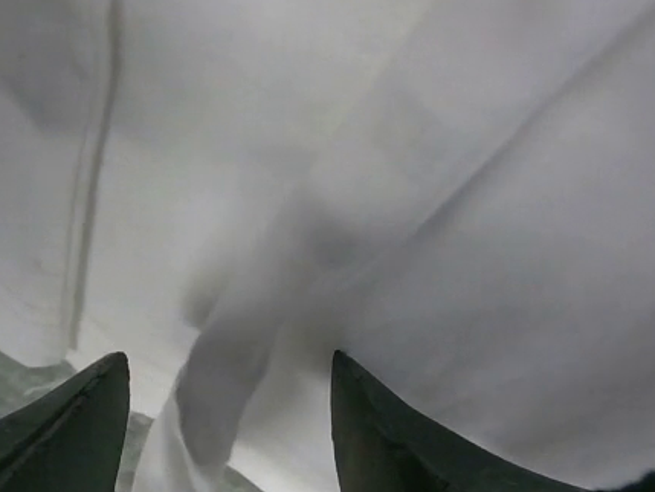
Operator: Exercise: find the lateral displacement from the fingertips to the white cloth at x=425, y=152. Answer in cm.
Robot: 3.7 centimetres right.
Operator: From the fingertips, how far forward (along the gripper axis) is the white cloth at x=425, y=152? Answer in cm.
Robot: 0.7 centimetres.
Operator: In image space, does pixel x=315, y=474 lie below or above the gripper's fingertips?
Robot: Below.
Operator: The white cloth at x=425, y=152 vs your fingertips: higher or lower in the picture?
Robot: Higher.
